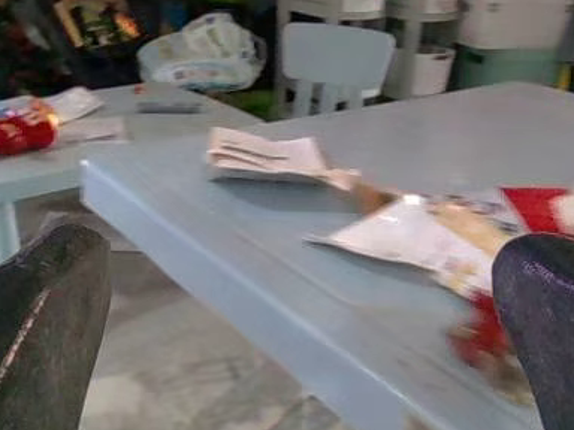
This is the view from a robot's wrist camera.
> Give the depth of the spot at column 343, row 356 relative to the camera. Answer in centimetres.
Close to 31.6 cm.
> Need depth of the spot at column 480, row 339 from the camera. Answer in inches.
It's roughly 11.9 in from the lens.
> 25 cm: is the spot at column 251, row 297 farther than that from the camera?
Yep.
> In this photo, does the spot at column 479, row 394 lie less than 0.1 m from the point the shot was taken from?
Nope.
